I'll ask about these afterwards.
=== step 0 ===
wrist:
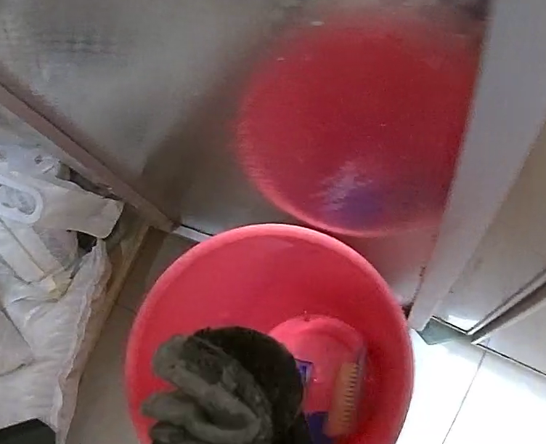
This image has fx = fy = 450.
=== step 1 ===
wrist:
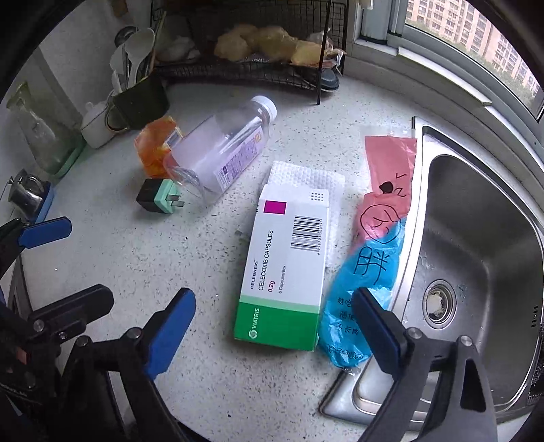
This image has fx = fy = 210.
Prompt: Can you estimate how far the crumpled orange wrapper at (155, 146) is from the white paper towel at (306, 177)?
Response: Straight-line distance, the white paper towel at (306, 177) to the crumpled orange wrapper at (155, 146): 15.8 centimetres.

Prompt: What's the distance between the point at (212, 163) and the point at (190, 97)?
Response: Measured in 3D, the distance from the point at (212, 163) to the point at (190, 97) is 25.0 centimetres.

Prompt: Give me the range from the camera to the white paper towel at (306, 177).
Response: The white paper towel at (306, 177) sits 19.4 centimetres from the camera.

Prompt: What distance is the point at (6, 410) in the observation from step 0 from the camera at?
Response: The range from the camera to the point at (6, 410) in the observation from step 0 is 43.7 centimetres.

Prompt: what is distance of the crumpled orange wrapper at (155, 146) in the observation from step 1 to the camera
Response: The crumpled orange wrapper at (155, 146) in the observation from step 1 appears at a camera distance of 17.5 centimetres.

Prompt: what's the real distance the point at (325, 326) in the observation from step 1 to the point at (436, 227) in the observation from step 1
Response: In the real scene, the point at (325, 326) in the observation from step 1 and the point at (436, 227) in the observation from step 1 are separated by 39.4 centimetres, point to point.

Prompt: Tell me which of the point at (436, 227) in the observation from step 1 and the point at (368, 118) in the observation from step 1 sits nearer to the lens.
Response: The nearer to the camera, of the point at (436, 227) in the observation from step 1 and the point at (368, 118) in the observation from step 1, is the point at (368, 118) in the observation from step 1.

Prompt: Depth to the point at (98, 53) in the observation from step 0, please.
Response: From the lens, the point at (98, 53) in the observation from step 0 is about 19.3 centimetres away.

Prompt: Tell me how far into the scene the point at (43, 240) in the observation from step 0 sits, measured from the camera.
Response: The estimated depth of the point at (43, 240) in the observation from step 0 from the camera is 45.7 centimetres.

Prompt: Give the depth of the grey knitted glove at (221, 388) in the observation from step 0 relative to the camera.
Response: The grey knitted glove at (221, 388) in the observation from step 0 is at a depth of 9.4 centimetres.

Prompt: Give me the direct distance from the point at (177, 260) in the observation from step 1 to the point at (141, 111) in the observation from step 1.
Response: distance from the point at (177, 260) in the observation from step 1 to the point at (141, 111) in the observation from step 1 is roughly 26.7 centimetres

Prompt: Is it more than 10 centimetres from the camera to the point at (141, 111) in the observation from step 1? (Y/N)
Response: Y

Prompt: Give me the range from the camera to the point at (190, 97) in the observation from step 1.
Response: The point at (190, 97) in the observation from step 1 appears at a camera distance of 29.7 centimetres.

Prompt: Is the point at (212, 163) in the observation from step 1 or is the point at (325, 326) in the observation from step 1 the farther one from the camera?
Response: In terms of distance to the camera, between the point at (212, 163) in the observation from step 1 and the point at (325, 326) in the observation from step 1 the larger belongs to the point at (212, 163) in the observation from step 1.

